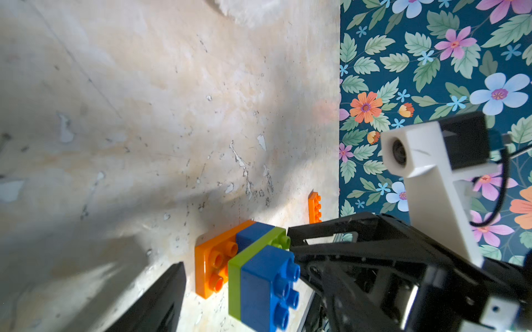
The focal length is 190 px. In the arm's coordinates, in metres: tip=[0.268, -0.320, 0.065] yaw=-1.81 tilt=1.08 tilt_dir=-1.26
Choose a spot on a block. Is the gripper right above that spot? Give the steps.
Block: at (259, 275)
Where the gripper would land: (198, 252)
Offset right in the picture ≈ 0.004 m
Offset up in the picture ≈ -0.004 m
Picture right, in the arm's axes = (cos(yaw), sin(yaw)) = (cos(-1.81), sin(-1.81)) = (-0.237, -0.972)
Picture up, in the arm's axes = (-sin(yaw), cos(yaw)) = (0.972, -0.237)
Move = offset right × picture right + offset up × picture up = 0.004 × (-0.237, -0.972) + (-0.004) × (0.972, -0.237) = (-0.005, -0.003) m
New position = tip + move = (0.268, -0.320) + (-0.005, -0.003) = (0.263, -0.323) m
Distance to move = √((-0.005)² + (-0.003)²) = 0.006 m
Lined up (within 0.02 m)? 0.006 < 0.02, so yes
